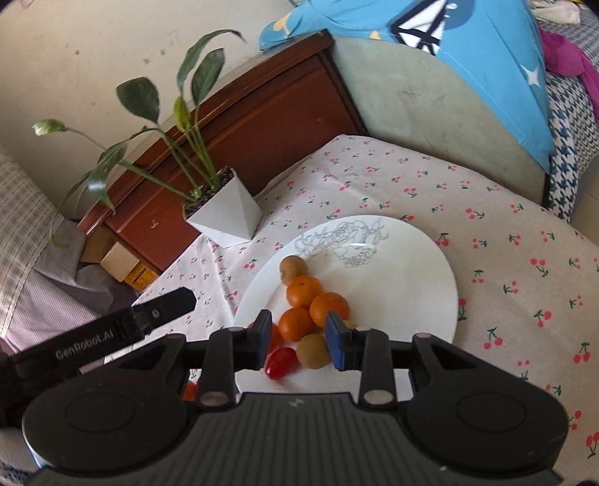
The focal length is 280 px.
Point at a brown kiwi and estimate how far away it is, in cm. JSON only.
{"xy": [294, 267], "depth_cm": 25.3}
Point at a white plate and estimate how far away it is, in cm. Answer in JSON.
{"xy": [411, 283], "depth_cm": 20.3}
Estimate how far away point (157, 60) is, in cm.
54.8
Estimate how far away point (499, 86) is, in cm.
16.4
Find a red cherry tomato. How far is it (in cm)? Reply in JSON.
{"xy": [281, 368], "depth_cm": 20.5}
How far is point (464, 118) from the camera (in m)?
0.24
